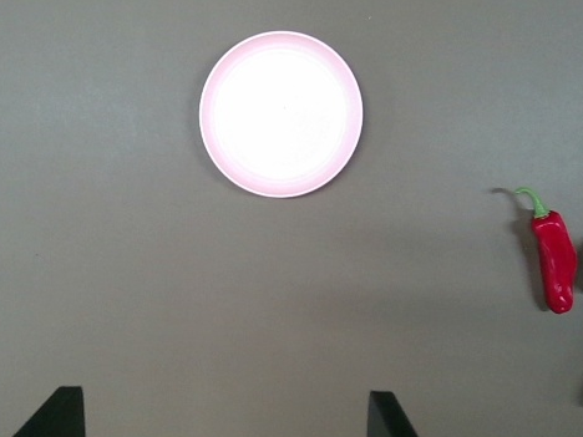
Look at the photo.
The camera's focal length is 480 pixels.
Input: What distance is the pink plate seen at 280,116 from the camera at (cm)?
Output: 60.7 centimeters
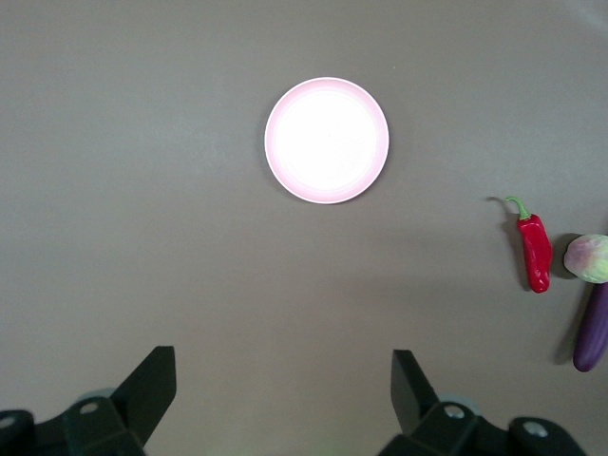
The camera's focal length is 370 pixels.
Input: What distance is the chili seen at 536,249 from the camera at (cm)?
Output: 59.0 centimeters
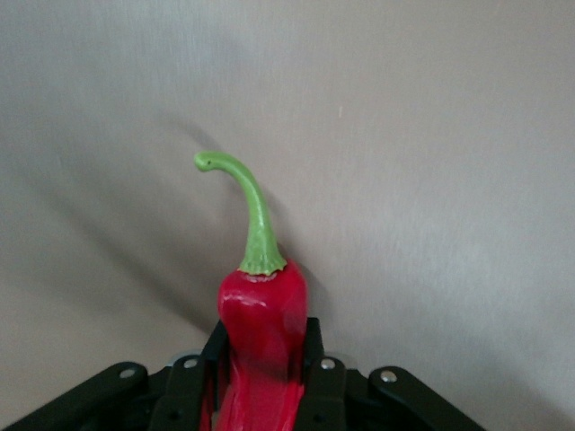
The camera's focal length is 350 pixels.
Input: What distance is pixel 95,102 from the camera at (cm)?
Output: 14.3 centimeters
